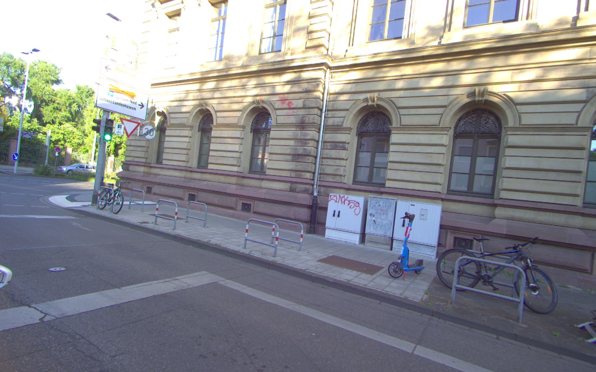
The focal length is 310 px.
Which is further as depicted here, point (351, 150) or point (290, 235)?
point (351, 150)

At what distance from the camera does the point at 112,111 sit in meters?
11.7

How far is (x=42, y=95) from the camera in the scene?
58.1 meters

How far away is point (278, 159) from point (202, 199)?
3949 millimetres

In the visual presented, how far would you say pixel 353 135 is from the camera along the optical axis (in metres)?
10.5

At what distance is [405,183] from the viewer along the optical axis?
30.1 feet

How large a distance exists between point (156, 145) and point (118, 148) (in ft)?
121

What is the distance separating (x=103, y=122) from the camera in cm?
4233

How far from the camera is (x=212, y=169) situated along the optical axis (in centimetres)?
1293

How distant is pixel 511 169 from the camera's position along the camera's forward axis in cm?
783

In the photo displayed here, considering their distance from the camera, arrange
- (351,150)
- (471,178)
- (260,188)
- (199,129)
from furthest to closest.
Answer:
(199,129) → (260,188) → (351,150) → (471,178)

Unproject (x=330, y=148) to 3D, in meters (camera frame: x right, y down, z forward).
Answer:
(1.08, -1.52, 10.54)

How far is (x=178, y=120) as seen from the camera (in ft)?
46.3

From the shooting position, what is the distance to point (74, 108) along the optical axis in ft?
203

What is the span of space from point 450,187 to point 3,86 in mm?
84491

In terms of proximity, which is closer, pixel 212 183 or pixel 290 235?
pixel 290 235

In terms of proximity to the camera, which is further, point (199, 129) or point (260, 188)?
point (199, 129)

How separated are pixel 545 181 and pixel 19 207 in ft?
48.9

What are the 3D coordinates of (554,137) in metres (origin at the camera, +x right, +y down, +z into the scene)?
(6.16, -1.32, 7.41)

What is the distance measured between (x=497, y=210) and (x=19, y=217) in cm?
1238

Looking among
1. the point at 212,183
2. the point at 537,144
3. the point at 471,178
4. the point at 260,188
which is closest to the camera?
the point at 537,144

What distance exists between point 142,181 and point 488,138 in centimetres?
1476

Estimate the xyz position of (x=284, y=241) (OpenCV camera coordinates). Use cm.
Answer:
(-41, 125, 834)
